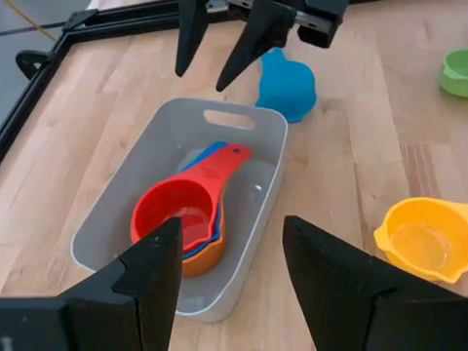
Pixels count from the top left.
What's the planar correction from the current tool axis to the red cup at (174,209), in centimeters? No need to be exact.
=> It's 4 cm to the left and 8 cm down in the gripper's frame.
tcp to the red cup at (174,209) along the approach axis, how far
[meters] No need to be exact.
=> 0.19 m ahead.
